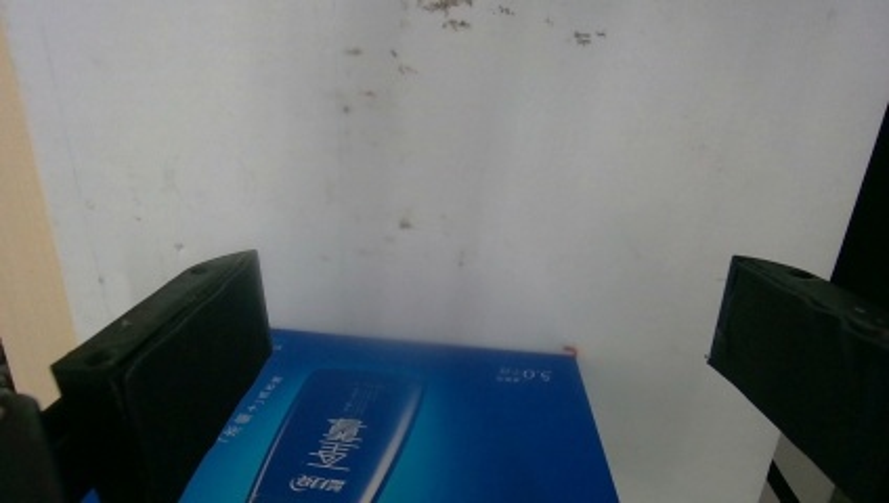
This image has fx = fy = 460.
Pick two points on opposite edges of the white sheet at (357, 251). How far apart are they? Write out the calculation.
Physical span: about 49.6 cm
Edges: (59, 251), (835, 251)
Span in pixels = 835 - 59 = 776 px
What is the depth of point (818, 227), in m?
0.26
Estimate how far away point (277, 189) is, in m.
0.28
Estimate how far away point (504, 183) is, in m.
0.27
